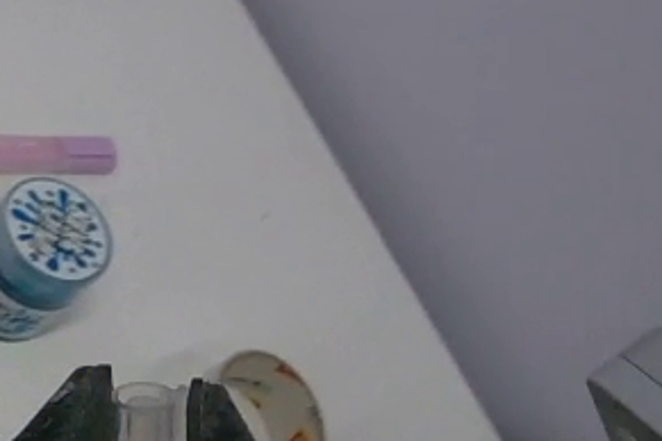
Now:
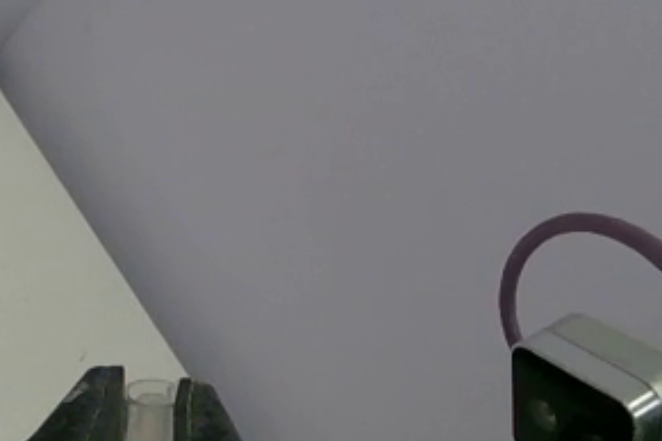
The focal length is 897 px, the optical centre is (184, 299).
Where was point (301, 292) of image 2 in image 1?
[515, 148]
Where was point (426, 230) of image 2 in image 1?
out of view
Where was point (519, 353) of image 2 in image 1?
moved
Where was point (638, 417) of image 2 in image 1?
moved
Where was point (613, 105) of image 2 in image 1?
out of view
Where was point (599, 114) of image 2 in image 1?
out of view
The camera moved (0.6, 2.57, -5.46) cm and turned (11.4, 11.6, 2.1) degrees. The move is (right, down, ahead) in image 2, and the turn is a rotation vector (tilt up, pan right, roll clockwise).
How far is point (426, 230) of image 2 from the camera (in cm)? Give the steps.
Same point in image 1: out of view, so can't triangulate
Depth by eye ≈ 74.4 cm
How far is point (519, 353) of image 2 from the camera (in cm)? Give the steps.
Same point in image 1: it moved, so can't triangulate
Depth by eye ≈ 23.9 cm
